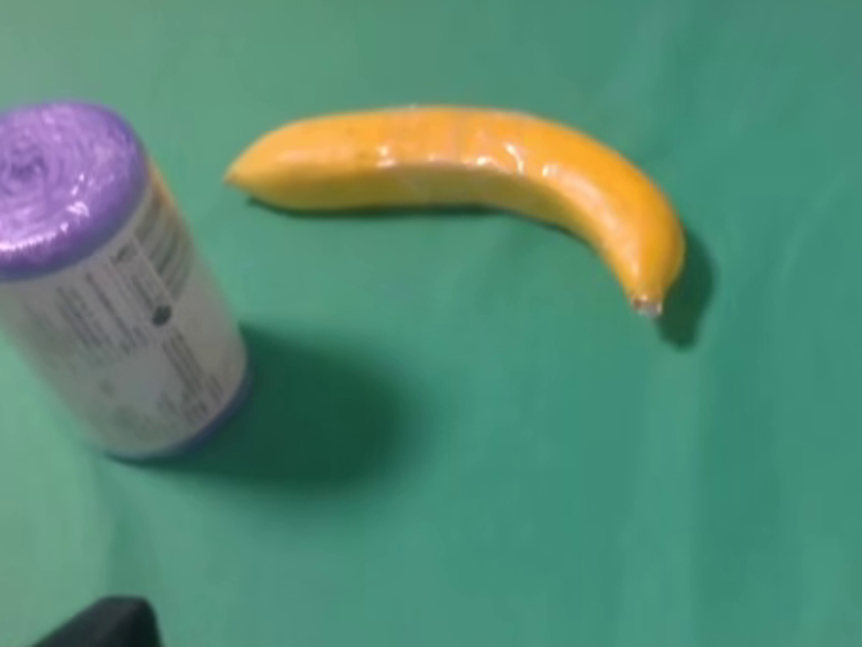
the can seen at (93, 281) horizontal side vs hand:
Left.
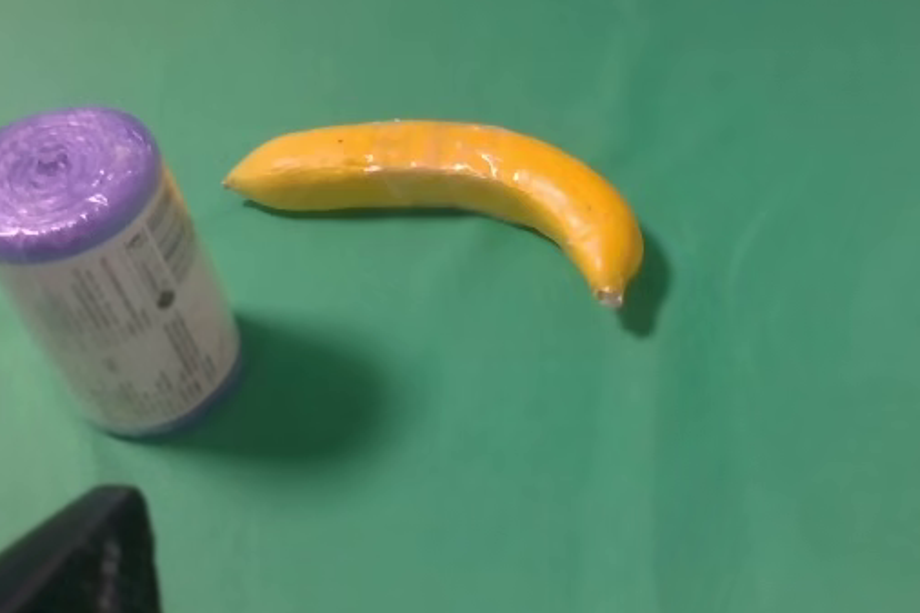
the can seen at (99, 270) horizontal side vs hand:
Left.
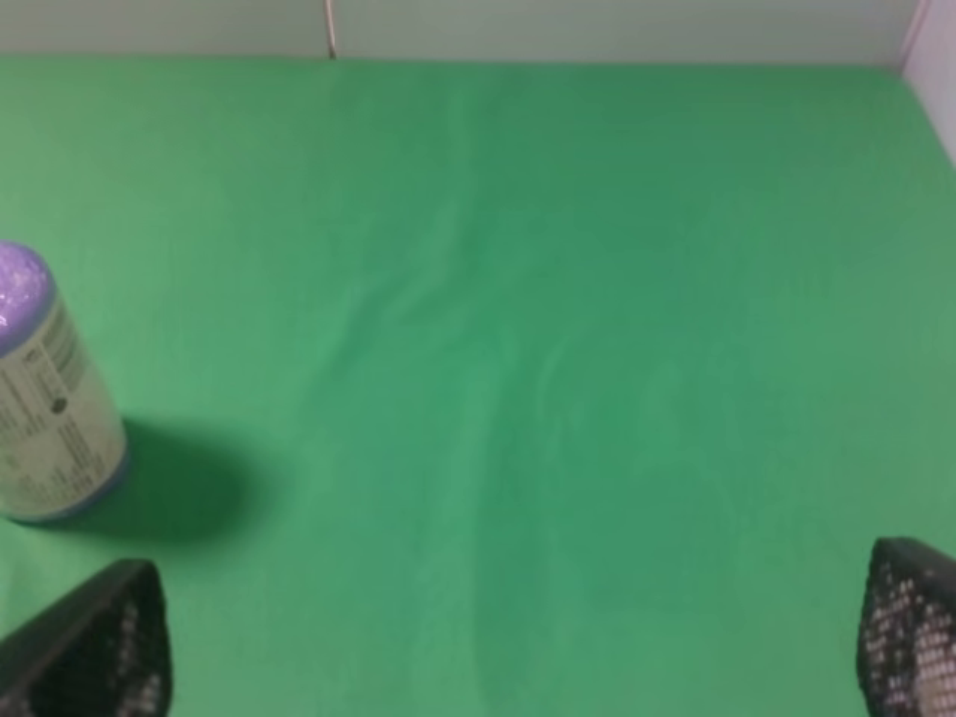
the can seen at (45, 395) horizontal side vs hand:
Left.
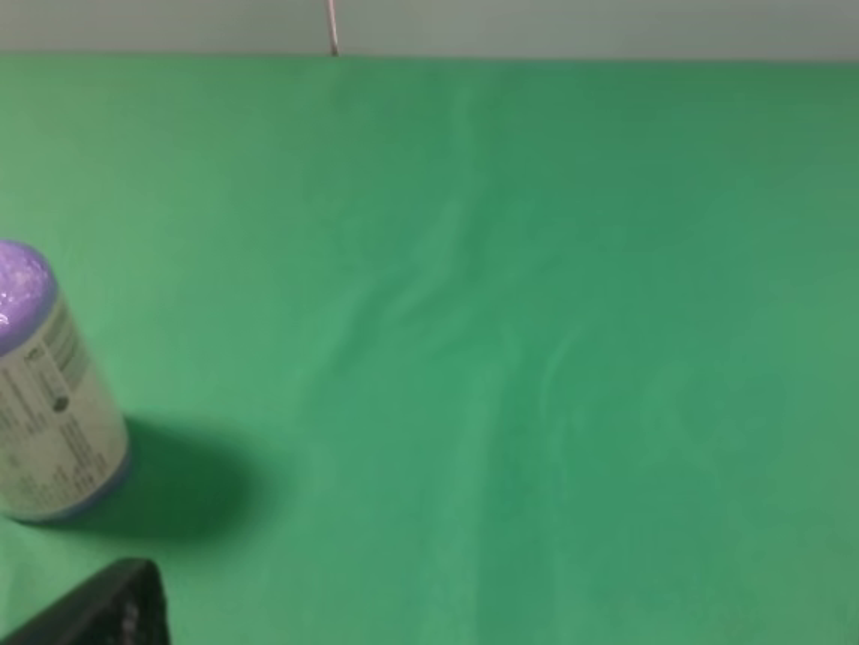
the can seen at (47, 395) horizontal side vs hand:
Left.
